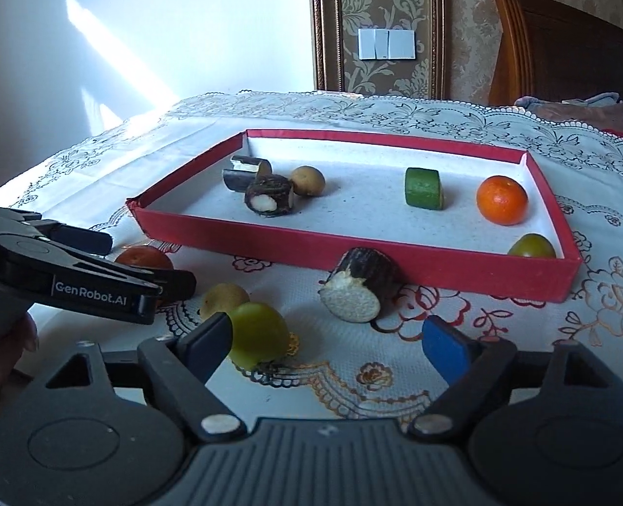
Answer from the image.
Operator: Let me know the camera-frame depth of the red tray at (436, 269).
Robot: Depth: 0.203 m.
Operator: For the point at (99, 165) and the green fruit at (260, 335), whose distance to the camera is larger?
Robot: Farther: the point at (99, 165)
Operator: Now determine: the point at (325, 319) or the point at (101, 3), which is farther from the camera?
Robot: I'd go with the point at (101, 3).
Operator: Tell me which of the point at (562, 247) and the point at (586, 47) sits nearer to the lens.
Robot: That's the point at (562, 247).
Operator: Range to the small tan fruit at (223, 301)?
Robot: It's about 0.186 m away.
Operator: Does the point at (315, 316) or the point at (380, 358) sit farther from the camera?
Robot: It's the point at (315, 316).
